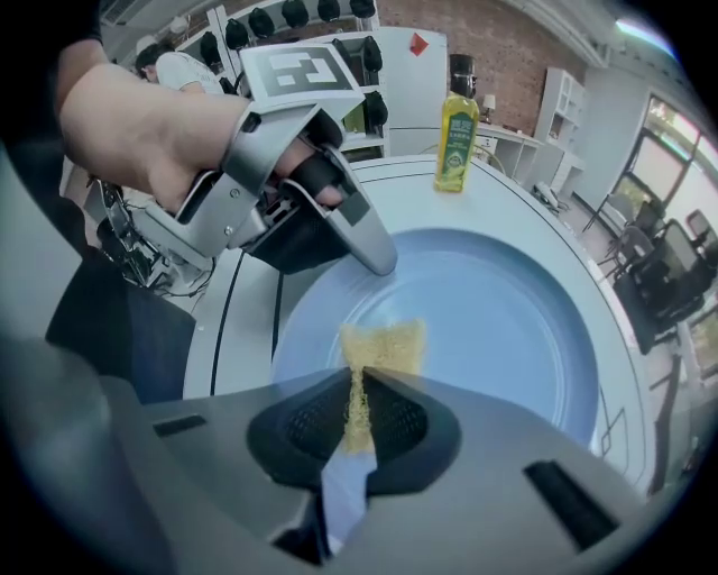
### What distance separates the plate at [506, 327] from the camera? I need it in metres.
roughly 0.118 m

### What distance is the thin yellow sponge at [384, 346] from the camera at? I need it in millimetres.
roughly 115 mm

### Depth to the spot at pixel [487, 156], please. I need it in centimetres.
roughly 129.0 cm

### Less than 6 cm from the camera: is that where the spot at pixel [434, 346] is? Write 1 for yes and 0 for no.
0

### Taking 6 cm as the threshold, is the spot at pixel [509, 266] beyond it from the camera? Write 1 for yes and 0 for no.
1

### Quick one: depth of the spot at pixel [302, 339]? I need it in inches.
roughly 4.7 in

